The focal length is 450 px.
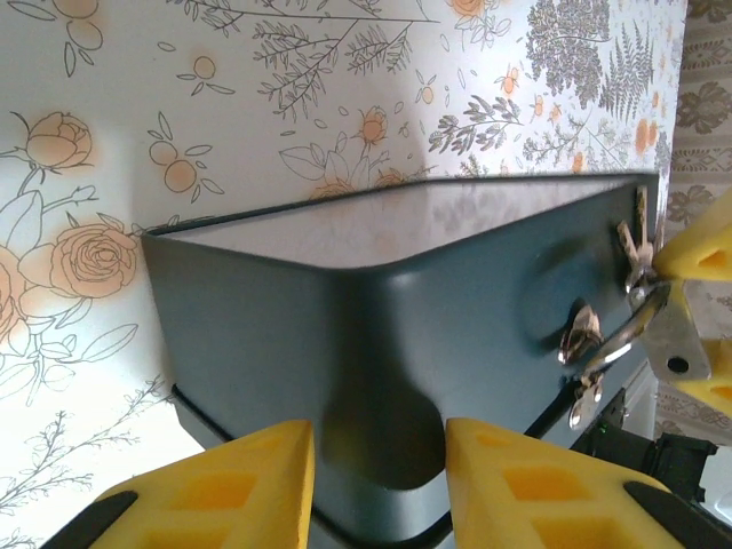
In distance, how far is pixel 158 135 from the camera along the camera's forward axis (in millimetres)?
162

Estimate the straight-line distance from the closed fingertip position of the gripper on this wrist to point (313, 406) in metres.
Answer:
0.015

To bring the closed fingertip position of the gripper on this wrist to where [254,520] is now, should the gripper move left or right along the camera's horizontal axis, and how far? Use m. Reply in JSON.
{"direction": "left", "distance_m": 0.017}

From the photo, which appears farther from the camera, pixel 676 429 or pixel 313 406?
pixel 676 429

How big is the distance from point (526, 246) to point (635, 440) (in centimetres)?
53.5

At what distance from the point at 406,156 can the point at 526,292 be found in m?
0.161

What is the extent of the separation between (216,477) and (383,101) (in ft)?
0.681

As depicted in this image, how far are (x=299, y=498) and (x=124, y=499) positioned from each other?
0.093 ft

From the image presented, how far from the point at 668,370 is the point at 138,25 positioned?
0.674 ft

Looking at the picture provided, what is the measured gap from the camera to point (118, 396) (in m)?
0.167

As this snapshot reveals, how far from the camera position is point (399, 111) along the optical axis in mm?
243

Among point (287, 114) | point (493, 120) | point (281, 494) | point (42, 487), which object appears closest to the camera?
point (281, 494)

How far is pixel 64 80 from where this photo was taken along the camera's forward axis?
0.140 meters

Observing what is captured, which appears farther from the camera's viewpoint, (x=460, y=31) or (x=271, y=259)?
(x=460, y=31)

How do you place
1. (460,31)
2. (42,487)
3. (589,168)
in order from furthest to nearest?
(589,168)
(460,31)
(42,487)

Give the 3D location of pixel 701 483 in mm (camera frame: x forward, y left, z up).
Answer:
(443, -333, -209)

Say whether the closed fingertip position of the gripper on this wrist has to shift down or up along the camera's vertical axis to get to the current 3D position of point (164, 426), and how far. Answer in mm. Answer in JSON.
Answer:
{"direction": "down", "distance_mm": 27}

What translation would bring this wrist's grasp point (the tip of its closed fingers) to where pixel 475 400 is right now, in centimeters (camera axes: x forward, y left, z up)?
(0.7, -2.2, 0.6)

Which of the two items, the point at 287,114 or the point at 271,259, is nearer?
the point at 271,259

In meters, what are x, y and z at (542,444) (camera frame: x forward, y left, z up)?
(0.076, -0.030, -0.029)

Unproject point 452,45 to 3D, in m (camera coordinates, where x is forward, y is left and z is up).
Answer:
(0.264, -0.049, 0.137)

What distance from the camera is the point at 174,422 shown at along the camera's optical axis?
0.183 m

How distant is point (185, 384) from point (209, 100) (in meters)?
0.109

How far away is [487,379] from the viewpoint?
10.3 centimetres

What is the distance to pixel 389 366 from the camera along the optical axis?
81 mm

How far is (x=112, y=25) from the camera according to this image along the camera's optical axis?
0.146m

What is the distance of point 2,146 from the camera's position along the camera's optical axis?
13.3 centimetres
